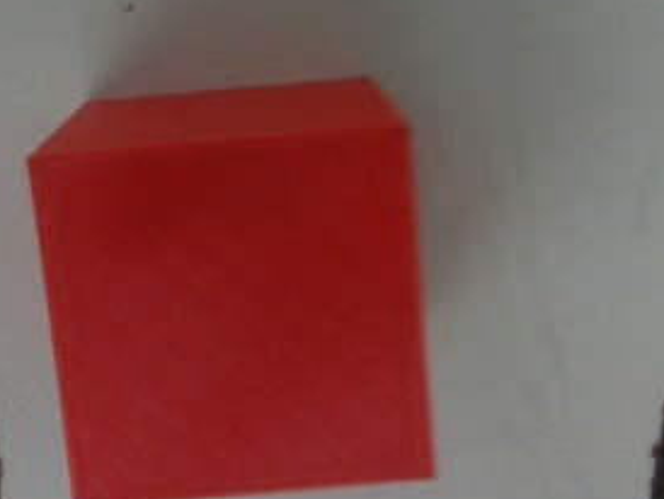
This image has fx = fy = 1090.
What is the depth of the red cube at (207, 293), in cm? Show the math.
Real size ≈ 4.8 cm
Endpoints: (49, 308), (420, 275)
Size in the image = √((420 - 49)² + (308 - 275)²) = 372 px
Depth = focal length · real size / size in the image = 1090 · 4.8 / 372 = 14.1 cm
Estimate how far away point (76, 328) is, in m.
0.141
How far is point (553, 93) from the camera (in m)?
0.182
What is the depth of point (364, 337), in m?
0.142
